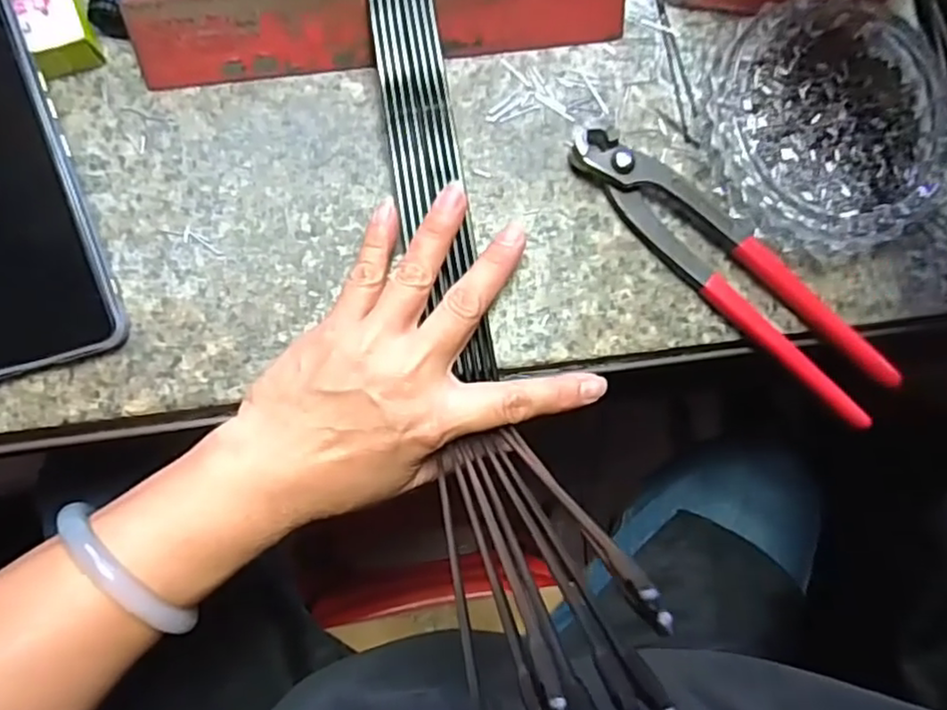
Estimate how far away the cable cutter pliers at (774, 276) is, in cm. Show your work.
Edges: (590, 127), (889, 389)
Real size across the view ~ 19.6 cm
Apparent size = sqrt((889 - 590)**2 + (389 - 127)**2) = 398 px
Focal length ~ 670 px
Depth = focal length * real size / apparent size = 670 * 19.6 / 398 = 33.0 cm
